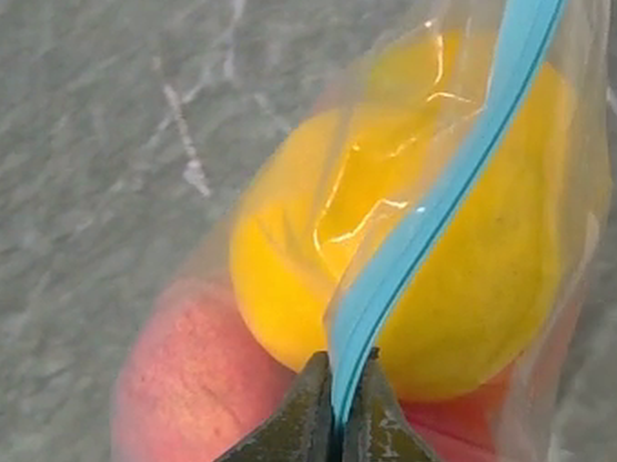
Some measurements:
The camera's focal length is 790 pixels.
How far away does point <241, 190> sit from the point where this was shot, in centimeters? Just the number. 47.3
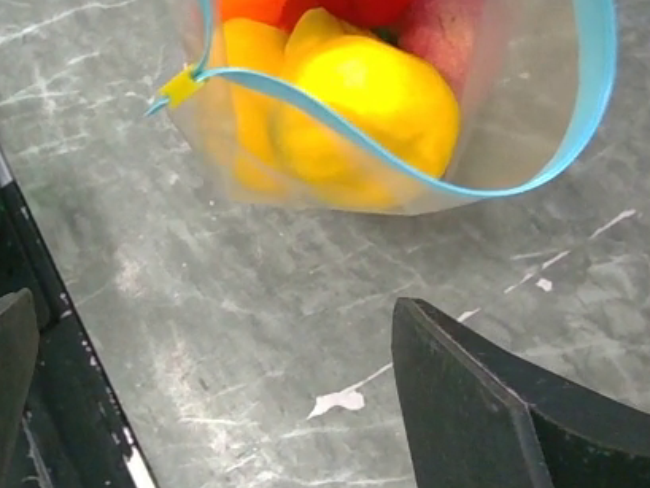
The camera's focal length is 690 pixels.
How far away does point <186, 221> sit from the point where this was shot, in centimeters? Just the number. 45.3
